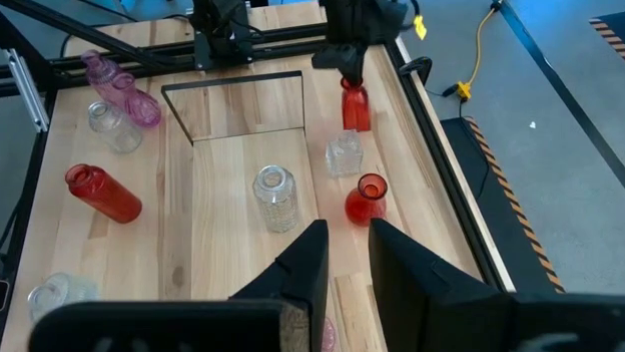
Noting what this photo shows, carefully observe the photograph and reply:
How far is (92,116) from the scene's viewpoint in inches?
21.64

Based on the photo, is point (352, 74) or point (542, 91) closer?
point (352, 74)

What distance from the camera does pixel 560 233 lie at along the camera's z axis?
1434 millimetres

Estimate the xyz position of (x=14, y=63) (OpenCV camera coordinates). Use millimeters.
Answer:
(-553, -208, 608)

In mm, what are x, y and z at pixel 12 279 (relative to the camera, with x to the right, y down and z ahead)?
(-469, 161, 511)

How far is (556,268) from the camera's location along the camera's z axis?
4.469 ft

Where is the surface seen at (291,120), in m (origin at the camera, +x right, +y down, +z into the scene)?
(-0.041, -0.110, 0.655)

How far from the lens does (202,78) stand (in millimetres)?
708

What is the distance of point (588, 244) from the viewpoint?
141.2 cm

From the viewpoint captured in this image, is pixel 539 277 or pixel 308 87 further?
pixel 539 277

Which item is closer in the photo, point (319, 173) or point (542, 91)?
point (319, 173)

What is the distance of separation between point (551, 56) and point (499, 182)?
1052 mm

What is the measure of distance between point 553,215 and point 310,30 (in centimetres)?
142.3

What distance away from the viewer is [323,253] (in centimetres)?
7.9

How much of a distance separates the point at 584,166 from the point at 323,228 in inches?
79.69

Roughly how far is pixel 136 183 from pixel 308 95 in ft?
1.223

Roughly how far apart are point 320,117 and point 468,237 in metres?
0.351

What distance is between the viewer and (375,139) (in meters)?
0.634

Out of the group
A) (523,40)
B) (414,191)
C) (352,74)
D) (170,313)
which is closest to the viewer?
(170,313)

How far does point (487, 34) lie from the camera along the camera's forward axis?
204.7 centimetres

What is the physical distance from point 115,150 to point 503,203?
1.520 metres

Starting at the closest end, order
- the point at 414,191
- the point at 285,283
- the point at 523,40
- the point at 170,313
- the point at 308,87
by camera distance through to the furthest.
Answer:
1. the point at 170,313
2. the point at 285,283
3. the point at 414,191
4. the point at 308,87
5. the point at 523,40

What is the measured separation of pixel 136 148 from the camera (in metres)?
0.626
